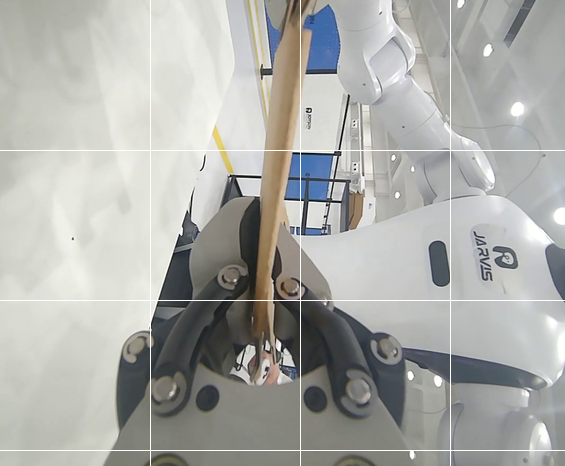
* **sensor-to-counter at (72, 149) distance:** 19.1 centimeters
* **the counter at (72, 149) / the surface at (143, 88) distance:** 13.0 centimeters
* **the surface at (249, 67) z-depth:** 256.2 centimeters
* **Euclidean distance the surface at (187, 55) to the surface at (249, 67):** 266.6 centimeters
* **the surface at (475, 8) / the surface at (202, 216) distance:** 546.0 centimeters
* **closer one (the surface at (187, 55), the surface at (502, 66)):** The surface at (187, 55)
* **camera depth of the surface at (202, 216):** 184.8 centimeters
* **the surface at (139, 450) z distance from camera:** 4.8 centimeters
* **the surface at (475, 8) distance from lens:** 376.8 centimeters
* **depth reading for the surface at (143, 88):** 27.3 centimeters
